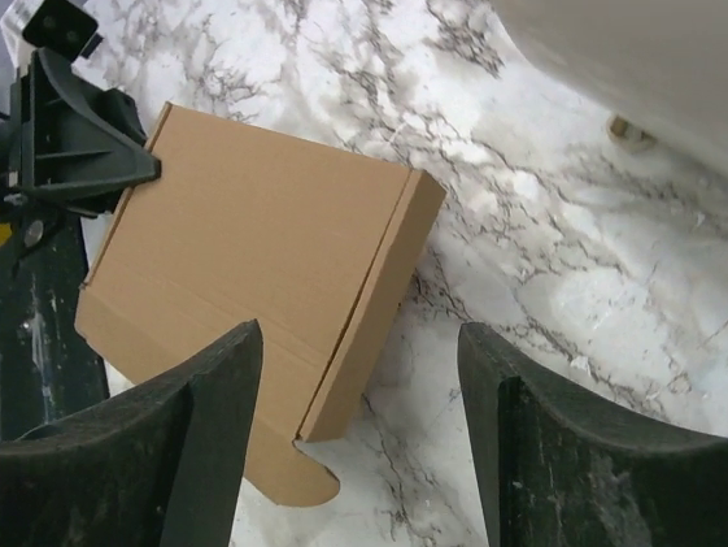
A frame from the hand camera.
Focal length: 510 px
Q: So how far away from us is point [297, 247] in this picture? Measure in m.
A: 0.247
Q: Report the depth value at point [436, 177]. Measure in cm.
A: 32.3
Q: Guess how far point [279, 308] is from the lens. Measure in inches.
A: 9.6
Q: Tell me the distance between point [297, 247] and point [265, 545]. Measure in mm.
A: 183
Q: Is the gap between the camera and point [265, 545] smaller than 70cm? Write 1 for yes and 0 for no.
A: 1
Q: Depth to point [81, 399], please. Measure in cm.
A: 42.7
